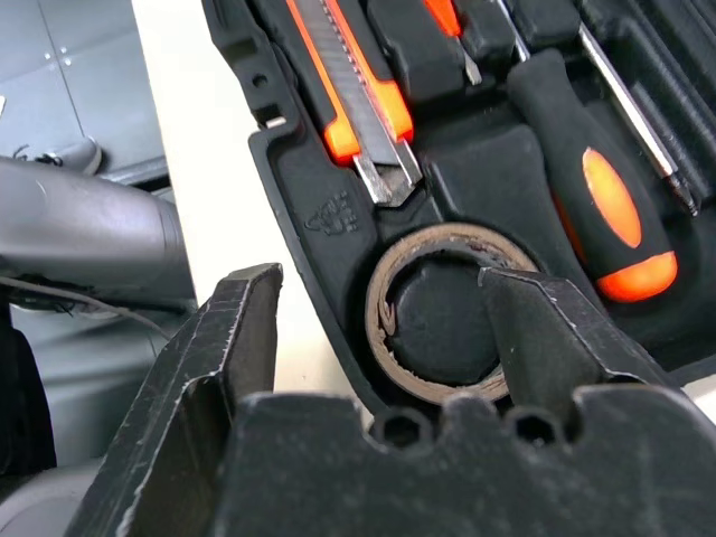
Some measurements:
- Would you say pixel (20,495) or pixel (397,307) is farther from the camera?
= pixel (20,495)
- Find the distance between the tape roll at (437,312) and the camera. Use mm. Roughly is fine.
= 127
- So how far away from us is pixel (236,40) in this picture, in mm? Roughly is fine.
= 147
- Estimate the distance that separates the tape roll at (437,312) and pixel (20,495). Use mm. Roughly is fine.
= 268
